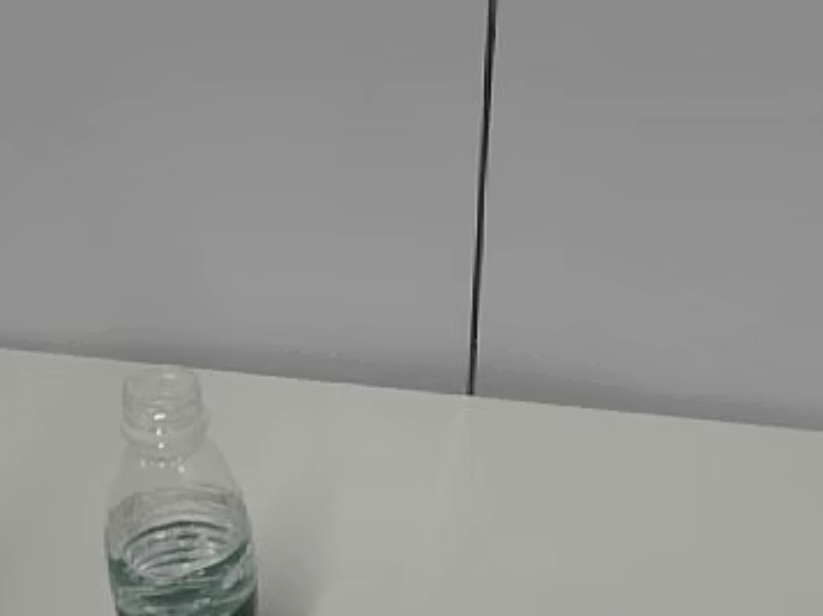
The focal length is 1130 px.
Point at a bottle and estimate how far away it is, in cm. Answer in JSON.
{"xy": [180, 545], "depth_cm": 44.2}
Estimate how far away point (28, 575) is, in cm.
59.5
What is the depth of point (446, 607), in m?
0.571
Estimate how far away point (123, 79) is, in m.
0.683
